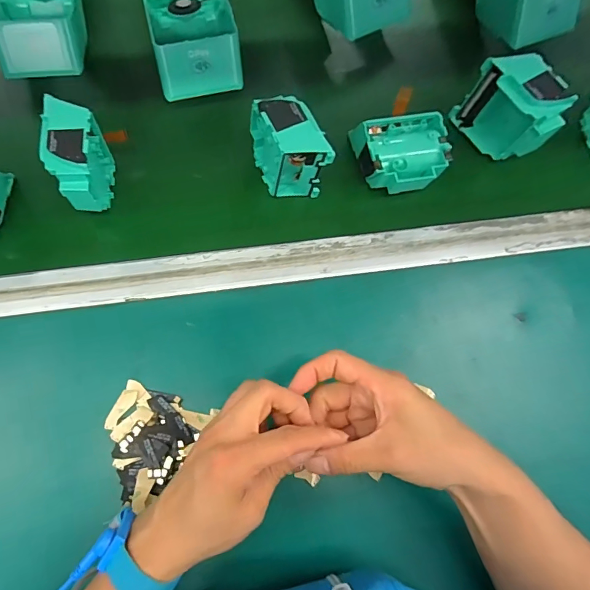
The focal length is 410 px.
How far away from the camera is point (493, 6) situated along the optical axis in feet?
1.559

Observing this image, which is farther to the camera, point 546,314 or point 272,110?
point 546,314

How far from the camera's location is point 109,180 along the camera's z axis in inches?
14.98

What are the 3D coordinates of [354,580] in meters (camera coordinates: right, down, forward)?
(0.035, 0.176, 0.252)

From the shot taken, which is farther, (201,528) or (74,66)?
(74,66)

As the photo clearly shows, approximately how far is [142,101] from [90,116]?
0.096m

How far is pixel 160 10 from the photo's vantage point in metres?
0.434

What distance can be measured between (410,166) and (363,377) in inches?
8.57

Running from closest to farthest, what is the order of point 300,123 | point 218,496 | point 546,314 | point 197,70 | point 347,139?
point 218,496 < point 300,123 < point 197,70 < point 347,139 < point 546,314

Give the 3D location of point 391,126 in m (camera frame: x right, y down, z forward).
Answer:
(0.084, -0.154, 0.409)

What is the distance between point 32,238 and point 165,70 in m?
0.203

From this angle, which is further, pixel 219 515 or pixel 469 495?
pixel 469 495

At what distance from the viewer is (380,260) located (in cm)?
40.2

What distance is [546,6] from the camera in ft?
1.528

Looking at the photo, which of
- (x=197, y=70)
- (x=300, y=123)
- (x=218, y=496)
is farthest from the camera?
(x=197, y=70)

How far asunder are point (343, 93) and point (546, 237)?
24.6 centimetres

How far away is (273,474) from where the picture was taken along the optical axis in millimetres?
258

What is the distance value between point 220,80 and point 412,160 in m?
0.197

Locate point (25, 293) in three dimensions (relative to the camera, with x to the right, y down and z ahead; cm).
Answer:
(-24.4, -0.1, 34.3)

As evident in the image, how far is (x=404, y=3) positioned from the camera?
1.502 feet

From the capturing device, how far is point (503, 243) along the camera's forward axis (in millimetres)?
428

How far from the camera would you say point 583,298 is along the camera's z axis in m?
0.690

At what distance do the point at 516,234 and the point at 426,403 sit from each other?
9.20 inches
